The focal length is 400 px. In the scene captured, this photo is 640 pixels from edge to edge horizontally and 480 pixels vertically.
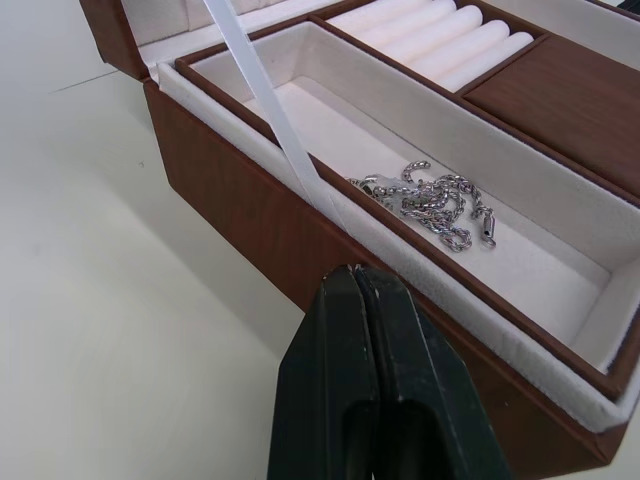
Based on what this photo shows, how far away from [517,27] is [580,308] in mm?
138

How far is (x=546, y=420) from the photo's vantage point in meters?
0.087

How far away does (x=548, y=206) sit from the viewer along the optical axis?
0.432ft

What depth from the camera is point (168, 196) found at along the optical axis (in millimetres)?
174

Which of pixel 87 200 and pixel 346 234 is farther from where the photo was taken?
pixel 87 200

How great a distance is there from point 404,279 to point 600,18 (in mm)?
215

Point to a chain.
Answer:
[431,200]

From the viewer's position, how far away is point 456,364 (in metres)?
0.068

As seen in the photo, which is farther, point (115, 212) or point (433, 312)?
point (115, 212)

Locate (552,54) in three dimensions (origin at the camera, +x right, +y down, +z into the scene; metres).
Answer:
(0.100, -0.079, 0.167)

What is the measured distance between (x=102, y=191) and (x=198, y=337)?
0.084 metres

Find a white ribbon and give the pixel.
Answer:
[271,115]

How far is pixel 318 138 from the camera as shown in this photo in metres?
0.156

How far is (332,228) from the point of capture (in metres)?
0.109

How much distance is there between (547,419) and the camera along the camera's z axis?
87 millimetres

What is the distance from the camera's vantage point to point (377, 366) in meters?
0.063

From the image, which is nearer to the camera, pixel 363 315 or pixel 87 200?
pixel 363 315

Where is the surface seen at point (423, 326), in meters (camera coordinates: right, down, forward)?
(0.020, 0.017, 0.077)

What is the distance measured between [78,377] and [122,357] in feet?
0.045
